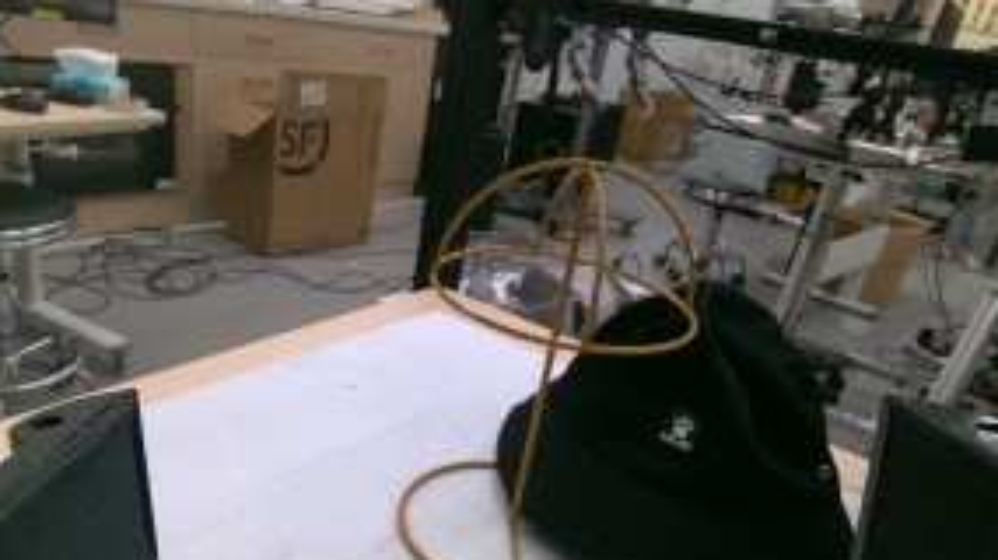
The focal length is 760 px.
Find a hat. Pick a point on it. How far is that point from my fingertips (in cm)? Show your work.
Where the fingertips would meet: at (492, 435), depth ≈ 11.4 cm
Hat: at (681, 491), depth ≈ 50.2 cm
Forward = object depth − fingertip depth = 50.2 − 11.4 = 38.8 cm
Right of the fingertips ≈ 15.8 cm
Down from the fingertips ≈ 6.3 cm
Distance = √(forward² + right² + down²) = √(38.8² + 15.8² + 6.3²) = 42.4 cm
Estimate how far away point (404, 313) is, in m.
0.859
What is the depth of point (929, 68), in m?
1.042
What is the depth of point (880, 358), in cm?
284.5
